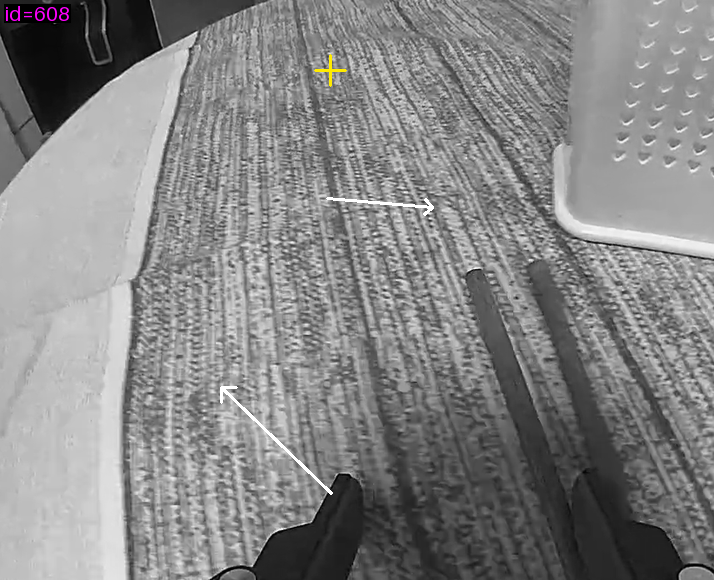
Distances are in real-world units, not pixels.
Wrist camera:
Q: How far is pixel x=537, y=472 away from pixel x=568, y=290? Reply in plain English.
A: Around 2.6 inches.
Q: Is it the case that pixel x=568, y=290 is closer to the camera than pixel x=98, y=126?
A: yep
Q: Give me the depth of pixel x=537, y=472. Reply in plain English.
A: It's 4.8 inches away.
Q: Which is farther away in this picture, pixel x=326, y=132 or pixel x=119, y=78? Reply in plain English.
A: Pixel x=119, y=78, it's more distant.
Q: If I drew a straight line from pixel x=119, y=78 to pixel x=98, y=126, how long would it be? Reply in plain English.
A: Around 3.0 inches, point to point.
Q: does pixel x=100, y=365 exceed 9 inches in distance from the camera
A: nope
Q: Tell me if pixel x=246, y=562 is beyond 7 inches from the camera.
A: nope
